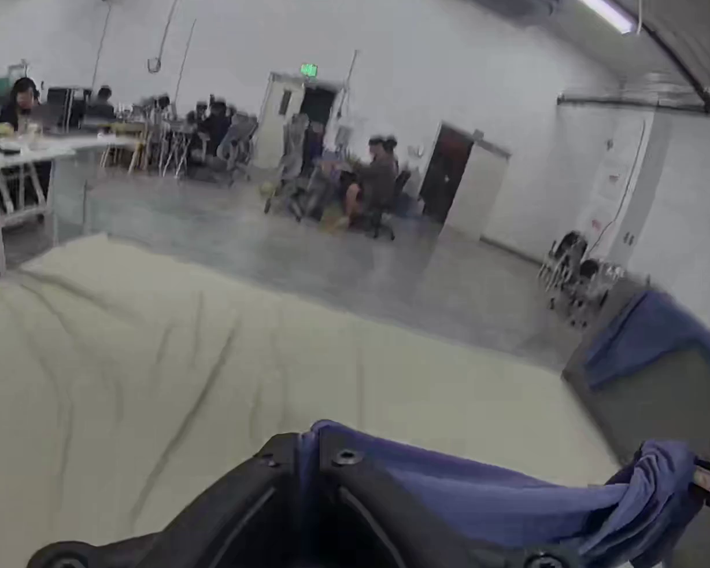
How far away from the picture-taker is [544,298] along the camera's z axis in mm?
4747

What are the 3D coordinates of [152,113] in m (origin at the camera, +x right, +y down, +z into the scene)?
(-3.238, -2.906, 4.268)

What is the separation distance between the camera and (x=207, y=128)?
3748 mm

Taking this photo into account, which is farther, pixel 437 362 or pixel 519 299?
pixel 519 299

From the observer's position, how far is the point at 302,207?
385.9 centimetres

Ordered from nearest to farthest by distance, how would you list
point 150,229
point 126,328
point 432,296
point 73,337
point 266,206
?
point 73,337
point 126,328
point 150,229
point 432,296
point 266,206

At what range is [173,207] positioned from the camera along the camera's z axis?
296.7cm

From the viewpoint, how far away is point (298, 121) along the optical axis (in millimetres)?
3360

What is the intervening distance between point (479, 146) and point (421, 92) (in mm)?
1609

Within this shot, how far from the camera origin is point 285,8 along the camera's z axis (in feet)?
16.359

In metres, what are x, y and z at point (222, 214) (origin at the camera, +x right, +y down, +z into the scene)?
(-1.355, -0.738, 3.180)

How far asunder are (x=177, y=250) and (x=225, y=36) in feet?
19.022

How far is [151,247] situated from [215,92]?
5283mm

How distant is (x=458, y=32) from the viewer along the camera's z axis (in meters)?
5.297

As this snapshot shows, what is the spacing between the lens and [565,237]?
595.1cm

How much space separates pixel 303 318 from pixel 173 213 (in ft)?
8.419

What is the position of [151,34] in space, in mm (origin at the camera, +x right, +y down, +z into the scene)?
(-4141, -5547, 4845)

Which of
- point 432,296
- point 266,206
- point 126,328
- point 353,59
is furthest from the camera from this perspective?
point 353,59

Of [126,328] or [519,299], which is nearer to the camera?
[126,328]

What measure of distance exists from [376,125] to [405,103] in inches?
29.20

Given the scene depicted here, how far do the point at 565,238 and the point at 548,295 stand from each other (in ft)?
5.722

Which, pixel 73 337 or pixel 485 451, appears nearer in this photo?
pixel 73 337

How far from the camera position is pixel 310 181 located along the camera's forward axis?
3613 mm
